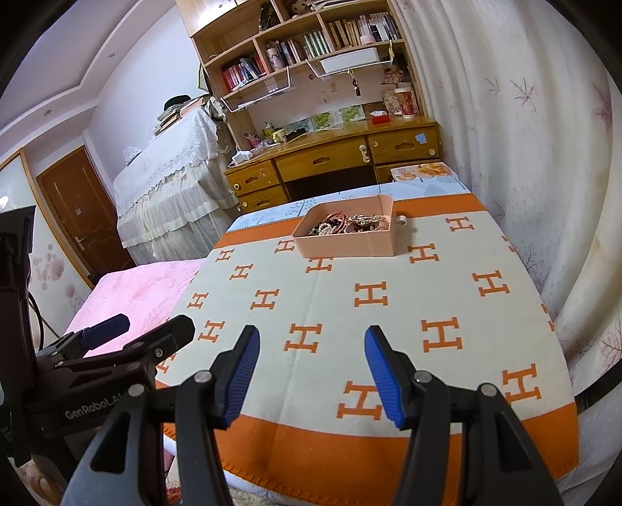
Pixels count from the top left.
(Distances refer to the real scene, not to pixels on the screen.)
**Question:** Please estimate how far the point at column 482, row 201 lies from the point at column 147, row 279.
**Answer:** 140.5 cm

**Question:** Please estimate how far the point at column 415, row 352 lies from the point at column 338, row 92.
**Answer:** 159.9 cm

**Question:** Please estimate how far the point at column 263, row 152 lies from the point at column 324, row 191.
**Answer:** 43.0 cm

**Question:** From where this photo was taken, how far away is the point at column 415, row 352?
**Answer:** 23.3 cm

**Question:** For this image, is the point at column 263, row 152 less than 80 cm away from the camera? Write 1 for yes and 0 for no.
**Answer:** 0

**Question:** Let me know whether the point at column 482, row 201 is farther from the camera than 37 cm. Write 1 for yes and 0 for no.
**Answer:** 1

